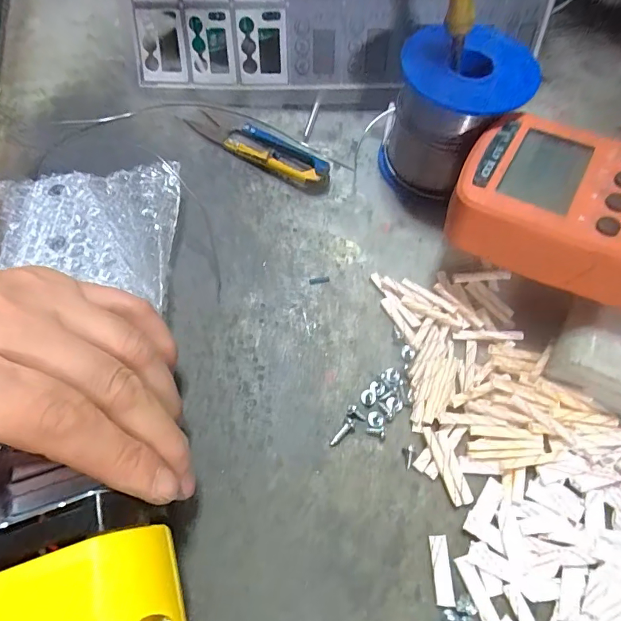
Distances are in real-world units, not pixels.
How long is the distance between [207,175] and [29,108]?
12.8 cm

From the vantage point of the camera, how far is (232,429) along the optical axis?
7.27 inches

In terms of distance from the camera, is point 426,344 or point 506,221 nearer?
point 506,221

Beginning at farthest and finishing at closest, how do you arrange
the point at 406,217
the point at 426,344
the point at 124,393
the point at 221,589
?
the point at 406,217 > the point at 426,344 > the point at 221,589 > the point at 124,393

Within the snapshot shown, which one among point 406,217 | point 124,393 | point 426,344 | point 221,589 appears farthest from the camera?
point 406,217

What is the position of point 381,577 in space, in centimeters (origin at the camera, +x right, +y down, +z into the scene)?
(2.7, 10.2, 16.2)

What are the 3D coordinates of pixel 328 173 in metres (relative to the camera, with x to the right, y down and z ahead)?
(0.010, -0.079, 0.243)

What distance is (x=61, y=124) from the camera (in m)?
0.265

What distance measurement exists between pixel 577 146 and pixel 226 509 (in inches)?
8.47

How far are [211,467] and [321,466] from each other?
0.046m

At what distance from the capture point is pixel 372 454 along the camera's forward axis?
0.183 meters

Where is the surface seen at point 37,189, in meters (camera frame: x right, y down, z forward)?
(-0.141, -0.063, 0.219)

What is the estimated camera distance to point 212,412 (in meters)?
0.188

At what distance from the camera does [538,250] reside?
6.88 inches

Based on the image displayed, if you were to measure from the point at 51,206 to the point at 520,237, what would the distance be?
22.1 cm

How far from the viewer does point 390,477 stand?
0.178m

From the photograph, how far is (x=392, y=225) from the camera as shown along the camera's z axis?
23.7cm

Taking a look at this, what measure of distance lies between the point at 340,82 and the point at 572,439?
235mm

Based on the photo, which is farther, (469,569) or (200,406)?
(200,406)

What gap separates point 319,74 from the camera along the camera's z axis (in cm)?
26.4

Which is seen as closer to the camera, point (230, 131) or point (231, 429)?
point (231, 429)

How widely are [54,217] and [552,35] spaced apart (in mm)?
374

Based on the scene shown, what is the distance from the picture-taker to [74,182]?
0.733 feet
